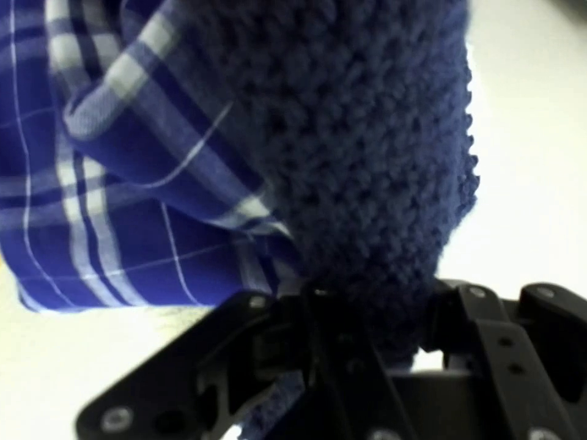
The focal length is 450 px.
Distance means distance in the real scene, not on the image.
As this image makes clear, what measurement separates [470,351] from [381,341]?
0.038 metres

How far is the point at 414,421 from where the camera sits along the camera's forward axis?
0.276 ft

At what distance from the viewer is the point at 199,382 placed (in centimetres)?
9.2

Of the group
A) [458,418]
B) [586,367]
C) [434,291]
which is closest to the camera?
[458,418]

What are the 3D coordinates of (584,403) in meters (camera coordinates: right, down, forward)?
(0.066, 0.042, 0.106)

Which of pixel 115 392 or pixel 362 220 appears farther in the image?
pixel 362 220

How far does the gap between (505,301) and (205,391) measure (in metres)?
0.084

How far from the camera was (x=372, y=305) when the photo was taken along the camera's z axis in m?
0.126

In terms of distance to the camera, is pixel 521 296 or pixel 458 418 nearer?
pixel 458 418

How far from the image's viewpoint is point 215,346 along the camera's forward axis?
3.93 inches

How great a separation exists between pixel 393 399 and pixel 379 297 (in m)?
0.048

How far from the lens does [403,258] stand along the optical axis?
12.1 centimetres

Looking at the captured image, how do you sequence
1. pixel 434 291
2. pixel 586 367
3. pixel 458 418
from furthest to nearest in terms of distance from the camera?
pixel 434 291, pixel 586 367, pixel 458 418

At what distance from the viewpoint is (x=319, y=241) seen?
0.388ft

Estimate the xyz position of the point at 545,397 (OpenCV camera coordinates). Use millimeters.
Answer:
(43, 31, 80)

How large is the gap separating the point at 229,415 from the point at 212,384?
15 mm

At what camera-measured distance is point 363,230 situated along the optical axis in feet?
0.374

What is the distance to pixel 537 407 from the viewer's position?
0.078 meters

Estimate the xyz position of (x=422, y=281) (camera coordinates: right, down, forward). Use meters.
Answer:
(0.036, 0.017, 0.126)

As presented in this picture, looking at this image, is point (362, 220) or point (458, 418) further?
point (362, 220)

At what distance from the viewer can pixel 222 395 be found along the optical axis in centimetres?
10.3
